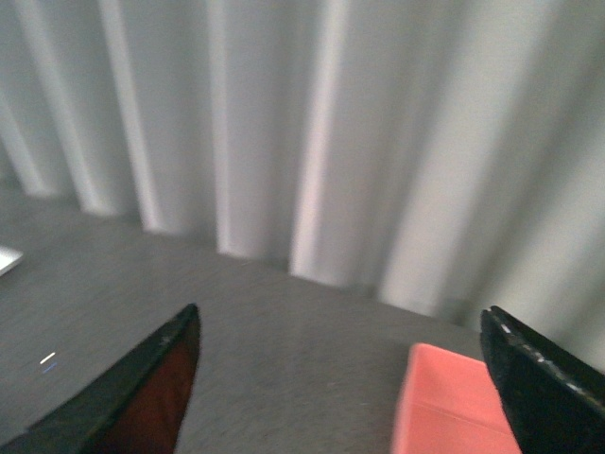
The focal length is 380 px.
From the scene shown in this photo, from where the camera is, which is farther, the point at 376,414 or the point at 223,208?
the point at 223,208

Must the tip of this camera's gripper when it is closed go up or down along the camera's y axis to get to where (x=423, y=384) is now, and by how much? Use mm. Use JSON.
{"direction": "down", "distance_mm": 171}

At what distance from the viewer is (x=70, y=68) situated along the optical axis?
604 mm

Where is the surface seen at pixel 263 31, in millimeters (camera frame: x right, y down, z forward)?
(-52, -263, 492)

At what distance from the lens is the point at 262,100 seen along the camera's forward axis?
1.784 ft

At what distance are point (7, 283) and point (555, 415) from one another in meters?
0.765

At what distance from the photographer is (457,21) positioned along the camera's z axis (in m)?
0.417

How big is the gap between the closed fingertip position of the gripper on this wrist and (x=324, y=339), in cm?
50.1

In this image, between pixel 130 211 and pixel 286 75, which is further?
pixel 130 211

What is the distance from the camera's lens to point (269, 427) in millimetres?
454

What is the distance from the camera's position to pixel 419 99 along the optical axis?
0.477 meters

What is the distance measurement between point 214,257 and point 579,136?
59.4 centimetres

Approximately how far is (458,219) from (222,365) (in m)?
0.386

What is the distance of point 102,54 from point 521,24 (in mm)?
595

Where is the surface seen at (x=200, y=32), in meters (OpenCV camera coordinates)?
(-0.147, -0.287, 0.538)

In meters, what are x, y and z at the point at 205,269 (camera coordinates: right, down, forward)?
(-0.179, 0.069, 0.691)

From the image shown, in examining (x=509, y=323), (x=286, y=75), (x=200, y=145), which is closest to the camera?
(x=509, y=323)

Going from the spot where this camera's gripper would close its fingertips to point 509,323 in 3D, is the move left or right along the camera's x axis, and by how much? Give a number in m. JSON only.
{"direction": "right", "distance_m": 0.041}

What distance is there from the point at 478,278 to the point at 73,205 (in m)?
0.829

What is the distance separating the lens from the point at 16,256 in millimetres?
664

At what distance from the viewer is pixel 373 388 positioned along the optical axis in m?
0.514

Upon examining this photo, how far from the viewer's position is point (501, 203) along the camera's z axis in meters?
0.526

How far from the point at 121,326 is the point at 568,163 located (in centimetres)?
64.7

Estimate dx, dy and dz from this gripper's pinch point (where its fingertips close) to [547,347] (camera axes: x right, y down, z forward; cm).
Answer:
(4.4, 0.2, -2.1)

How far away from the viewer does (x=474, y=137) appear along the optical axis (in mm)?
461

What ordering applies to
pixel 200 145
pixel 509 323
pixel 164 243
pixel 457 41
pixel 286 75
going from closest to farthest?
1. pixel 509 323
2. pixel 457 41
3. pixel 286 75
4. pixel 200 145
5. pixel 164 243

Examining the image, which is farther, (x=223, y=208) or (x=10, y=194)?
(x=10, y=194)
